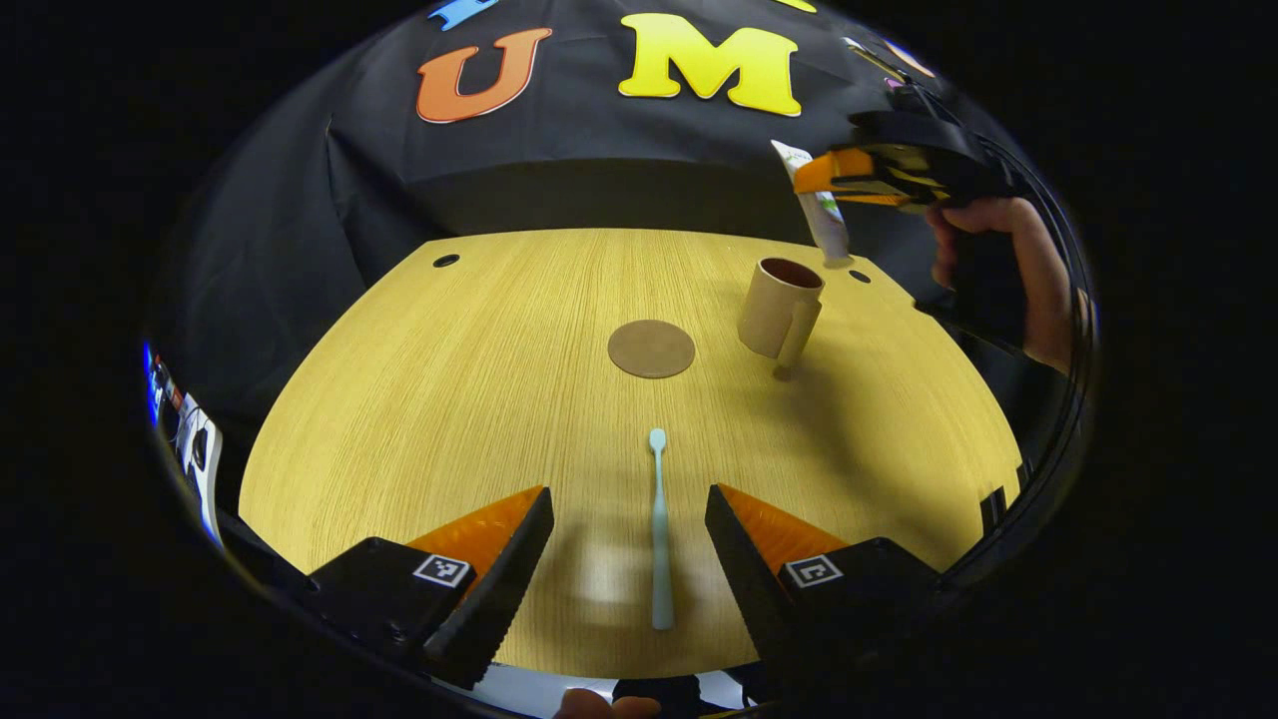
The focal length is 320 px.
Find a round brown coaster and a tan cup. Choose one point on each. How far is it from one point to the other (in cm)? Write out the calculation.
Round brown coaster: pixel (651, 349), depth ~ 32.8 cm
Tan cup: pixel (781, 307), depth ~ 28.0 cm
Gap across the image ~ 13.1 cm
Depth gap = 32.8 - 28.0 = 4.8 cm
Distance = sqrt(gap across the image**2 + depth gap**2) = sqrt(13.1**2 + 4.8**2) = 14.0 cm
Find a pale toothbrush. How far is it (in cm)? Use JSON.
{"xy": [659, 529], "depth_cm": 19.2}
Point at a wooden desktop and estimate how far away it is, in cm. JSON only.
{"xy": [449, 399], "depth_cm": 26.7}
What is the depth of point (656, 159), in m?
0.497
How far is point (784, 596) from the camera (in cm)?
6.1
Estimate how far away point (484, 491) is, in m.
0.206
